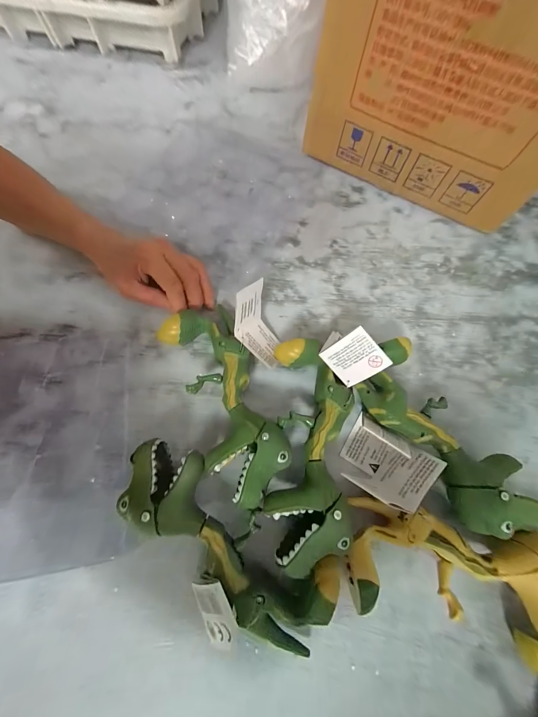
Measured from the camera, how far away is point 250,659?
214 millimetres

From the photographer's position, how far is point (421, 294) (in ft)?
1.103

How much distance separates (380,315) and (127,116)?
0.518 meters

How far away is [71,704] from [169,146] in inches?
24.95

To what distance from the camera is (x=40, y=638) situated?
0.218 metres

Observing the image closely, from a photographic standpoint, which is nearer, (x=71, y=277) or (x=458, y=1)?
(x=458, y=1)

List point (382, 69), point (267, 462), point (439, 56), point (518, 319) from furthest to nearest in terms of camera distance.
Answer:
1. point (518, 319)
2. point (382, 69)
3. point (439, 56)
4. point (267, 462)

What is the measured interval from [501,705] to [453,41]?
0.563 meters

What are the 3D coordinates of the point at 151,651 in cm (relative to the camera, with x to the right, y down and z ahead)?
(-9.5, 23.6, 21.5)

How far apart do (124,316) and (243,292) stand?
0.163 metres

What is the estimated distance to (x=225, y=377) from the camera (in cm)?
26.4

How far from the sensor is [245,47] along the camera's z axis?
384 mm

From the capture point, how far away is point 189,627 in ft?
0.723

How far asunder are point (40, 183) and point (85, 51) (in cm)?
42.9

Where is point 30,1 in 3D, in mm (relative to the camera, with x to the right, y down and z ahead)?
(-397, -593, 442)

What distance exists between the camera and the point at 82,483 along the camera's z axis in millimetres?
250

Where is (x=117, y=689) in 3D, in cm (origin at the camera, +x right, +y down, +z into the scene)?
(-11.8, 25.9, 20.8)

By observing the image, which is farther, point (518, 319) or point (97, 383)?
point (518, 319)

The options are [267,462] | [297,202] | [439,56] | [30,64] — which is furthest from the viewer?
[30,64]

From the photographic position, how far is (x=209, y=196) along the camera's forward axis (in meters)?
0.379

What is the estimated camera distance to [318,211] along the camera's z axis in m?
0.381

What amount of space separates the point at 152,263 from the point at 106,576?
0.957ft

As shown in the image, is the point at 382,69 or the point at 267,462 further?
the point at 382,69
